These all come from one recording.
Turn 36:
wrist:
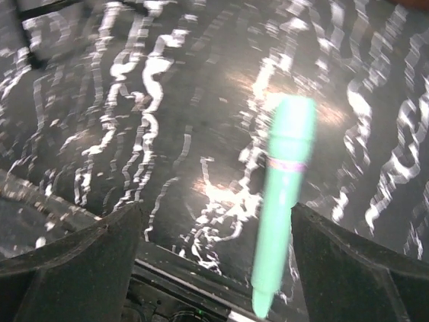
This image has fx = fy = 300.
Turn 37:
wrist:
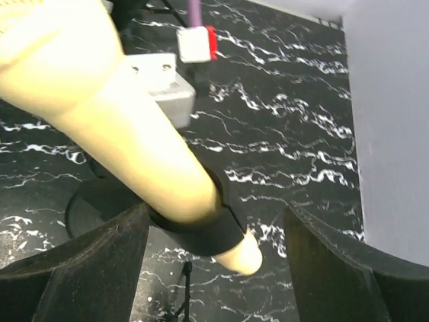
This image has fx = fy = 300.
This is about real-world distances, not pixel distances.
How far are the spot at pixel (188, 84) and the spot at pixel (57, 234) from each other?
36.3 cm
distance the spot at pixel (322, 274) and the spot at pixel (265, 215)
47.1 cm
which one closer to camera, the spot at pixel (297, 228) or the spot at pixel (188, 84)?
the spot at pixel (297, 228)
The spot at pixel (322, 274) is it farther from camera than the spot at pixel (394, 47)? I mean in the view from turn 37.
no
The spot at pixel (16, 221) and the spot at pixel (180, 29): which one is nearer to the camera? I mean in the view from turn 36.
the spot at pixel (180, 29)
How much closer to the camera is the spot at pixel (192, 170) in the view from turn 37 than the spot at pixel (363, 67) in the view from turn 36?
15.0 cm
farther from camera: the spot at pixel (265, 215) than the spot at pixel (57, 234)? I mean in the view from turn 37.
yes
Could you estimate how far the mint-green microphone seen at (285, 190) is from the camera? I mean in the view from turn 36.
29.4 cm
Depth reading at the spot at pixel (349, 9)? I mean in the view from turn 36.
29.8 cm
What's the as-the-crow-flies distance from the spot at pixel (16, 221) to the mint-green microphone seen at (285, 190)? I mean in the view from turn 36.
35.4 cm
